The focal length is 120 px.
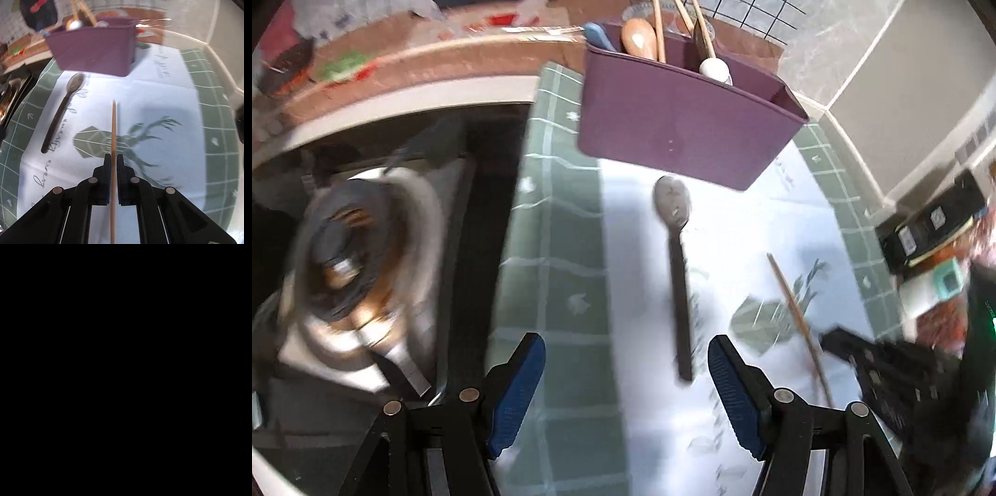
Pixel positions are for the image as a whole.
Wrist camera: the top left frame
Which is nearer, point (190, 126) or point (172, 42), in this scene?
point (190, 126)

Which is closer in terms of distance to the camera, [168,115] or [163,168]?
[163,168]

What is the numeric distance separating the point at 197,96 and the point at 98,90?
192mm

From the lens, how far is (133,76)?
21.3 centimetres

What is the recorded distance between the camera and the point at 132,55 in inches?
7.95

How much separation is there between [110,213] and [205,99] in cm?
25.0

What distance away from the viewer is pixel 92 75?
0.722ft

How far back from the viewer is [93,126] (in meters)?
0.168

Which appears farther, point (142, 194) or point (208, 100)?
point (208, 100)

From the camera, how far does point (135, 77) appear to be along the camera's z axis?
21.2cm

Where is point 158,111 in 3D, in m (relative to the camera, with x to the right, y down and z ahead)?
(0.058, -0.017, 0.178)

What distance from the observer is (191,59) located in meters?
0.239

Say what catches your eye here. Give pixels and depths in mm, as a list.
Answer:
- wooden chopstick [113,128]: 163 mm
- holder [93,50]: 171 mm

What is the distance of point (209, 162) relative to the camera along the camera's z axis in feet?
0.437

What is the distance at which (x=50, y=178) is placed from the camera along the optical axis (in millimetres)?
128

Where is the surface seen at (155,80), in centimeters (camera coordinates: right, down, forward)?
(6.5, -8.0, 20.8)

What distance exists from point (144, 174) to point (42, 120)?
0.193 meters

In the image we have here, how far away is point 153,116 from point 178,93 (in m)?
0.076
